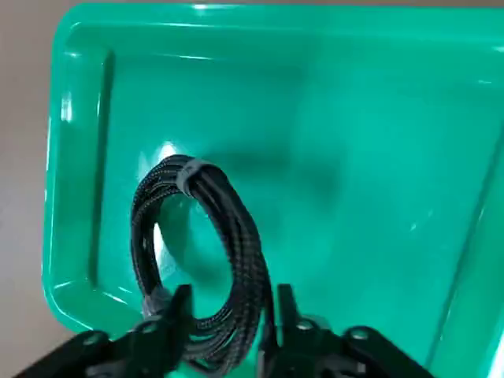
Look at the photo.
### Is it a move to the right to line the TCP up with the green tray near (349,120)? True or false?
True.

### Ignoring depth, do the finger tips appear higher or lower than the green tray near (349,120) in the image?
Lower.

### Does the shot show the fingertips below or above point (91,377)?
Above.

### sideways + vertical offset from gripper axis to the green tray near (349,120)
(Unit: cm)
7 centimetres to the right, then 9 centimetres up.

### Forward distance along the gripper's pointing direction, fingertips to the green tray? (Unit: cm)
4 centimetres.

